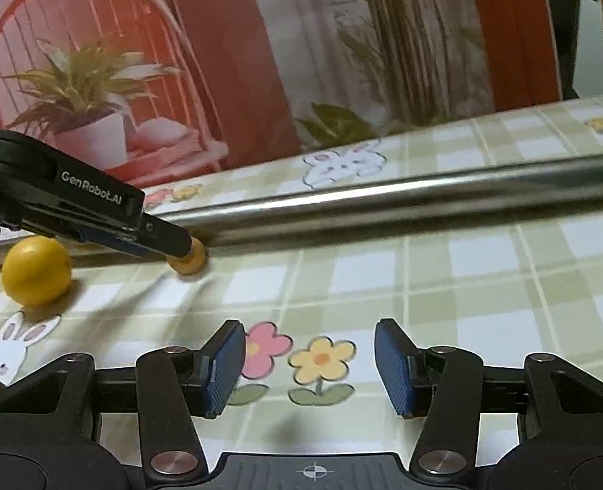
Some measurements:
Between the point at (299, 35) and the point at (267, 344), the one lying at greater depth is the point at (299, 35).
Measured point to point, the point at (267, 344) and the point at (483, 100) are 19.7 inches apart.
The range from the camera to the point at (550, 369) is 3.2 inches.
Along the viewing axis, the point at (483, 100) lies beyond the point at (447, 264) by 13.2 inches.
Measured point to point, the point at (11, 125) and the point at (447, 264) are 30.3 inches apart.
